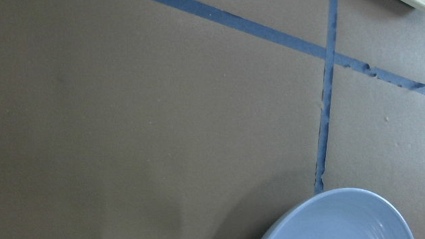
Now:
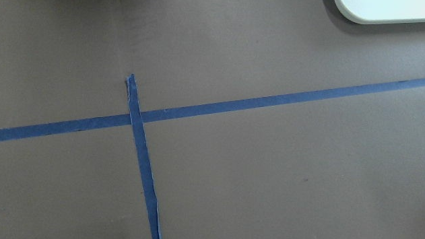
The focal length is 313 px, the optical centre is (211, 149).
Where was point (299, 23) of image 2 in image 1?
out of view
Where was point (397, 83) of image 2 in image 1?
[216, 10]
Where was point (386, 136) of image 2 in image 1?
[152, 80]
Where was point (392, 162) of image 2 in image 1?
[140, 124]
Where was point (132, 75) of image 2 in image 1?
out of view
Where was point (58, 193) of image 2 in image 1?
out of view
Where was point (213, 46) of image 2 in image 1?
out of view
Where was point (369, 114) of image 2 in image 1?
[136, 33]
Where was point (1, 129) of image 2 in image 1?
out of view
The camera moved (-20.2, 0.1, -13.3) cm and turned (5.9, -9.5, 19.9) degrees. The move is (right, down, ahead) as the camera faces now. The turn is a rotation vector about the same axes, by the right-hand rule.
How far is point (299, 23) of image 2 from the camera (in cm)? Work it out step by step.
Match in image 1: out of view, so can't triangulate
Depth: about 34.1 cm
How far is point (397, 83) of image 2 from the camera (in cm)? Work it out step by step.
Match in image 1: (216, 10)
Lens distortion: small
Without the rotation = (216, 10) rotated by (-5.9, 9.5, -19.9) degrees = (225, 44)
Shift in x = 225 - 397 = -172 px
Pixels from centre = 225 - 211 = 14 px
Depth = (focal length * move right - pixels from centre * move ahead) / shift = (313 * (-20.2) - 14 * (-13.3)) / (-172) = (-6322.6 - (-186.2)) / (-172) = -6136.4 / (-172) = 35.7 cm
